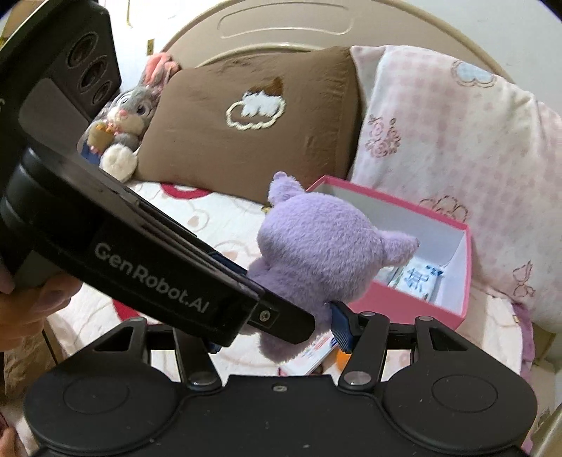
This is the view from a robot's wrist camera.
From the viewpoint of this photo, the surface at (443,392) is 0.05 m away.
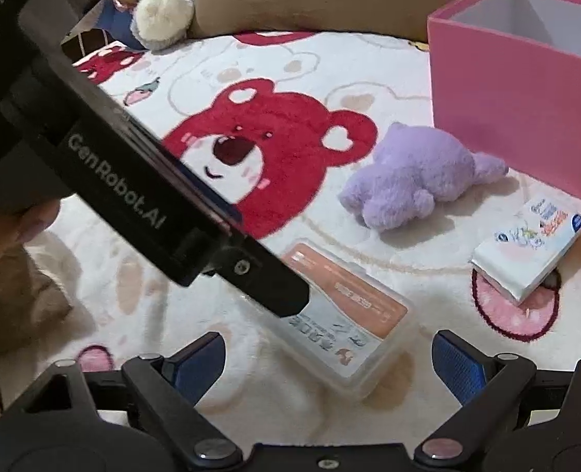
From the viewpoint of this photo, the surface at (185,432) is 0.06 m away.
